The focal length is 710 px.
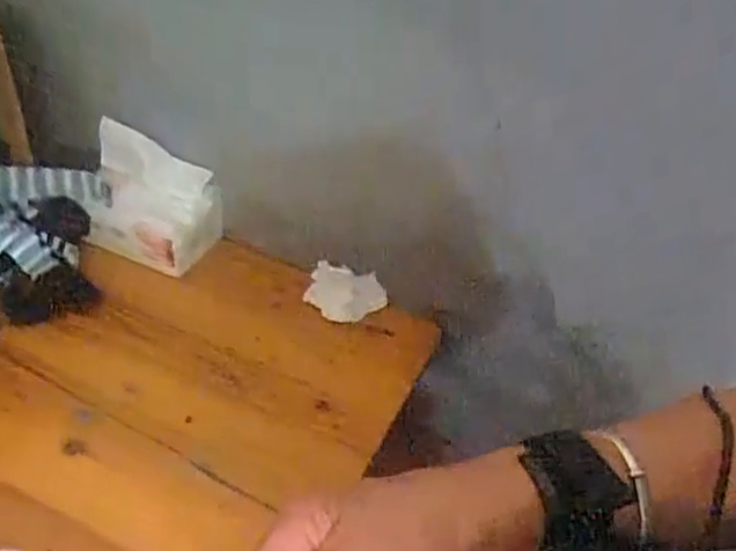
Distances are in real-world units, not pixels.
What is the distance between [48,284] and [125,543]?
27.6 cm

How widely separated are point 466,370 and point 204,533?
0.274 metres

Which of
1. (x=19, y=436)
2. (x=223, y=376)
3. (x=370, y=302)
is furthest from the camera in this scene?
(x=370, y=302)

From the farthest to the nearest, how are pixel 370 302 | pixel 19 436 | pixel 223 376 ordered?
pixel 370 302, pixel 223 376, pixel 19 436

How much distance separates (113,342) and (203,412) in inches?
4.47

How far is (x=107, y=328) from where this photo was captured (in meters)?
0.654

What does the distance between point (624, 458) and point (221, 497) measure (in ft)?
1.062

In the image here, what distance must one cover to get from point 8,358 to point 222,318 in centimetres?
18.9

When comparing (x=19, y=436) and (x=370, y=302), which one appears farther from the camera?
(x=370, y=302)

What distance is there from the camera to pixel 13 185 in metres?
0.659

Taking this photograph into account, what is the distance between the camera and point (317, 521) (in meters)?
0.302

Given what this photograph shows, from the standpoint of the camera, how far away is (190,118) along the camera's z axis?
2.268 feet

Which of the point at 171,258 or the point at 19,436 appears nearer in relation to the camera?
the point at 19,436

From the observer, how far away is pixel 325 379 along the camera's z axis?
25.82 inches

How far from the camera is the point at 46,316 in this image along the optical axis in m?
0.657

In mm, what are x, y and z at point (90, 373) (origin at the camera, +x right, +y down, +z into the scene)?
(-245, 87, 616)

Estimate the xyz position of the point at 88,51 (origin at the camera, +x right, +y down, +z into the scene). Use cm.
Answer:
(-26.2, -20.9, 65.9)

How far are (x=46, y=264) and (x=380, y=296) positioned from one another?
0.325m

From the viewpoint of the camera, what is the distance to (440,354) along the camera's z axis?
679 mm

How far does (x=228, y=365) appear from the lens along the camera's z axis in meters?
0.643

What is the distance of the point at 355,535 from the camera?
29.9 cm

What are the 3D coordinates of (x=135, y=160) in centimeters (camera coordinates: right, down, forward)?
(-22.3, -11.1, 67.5)
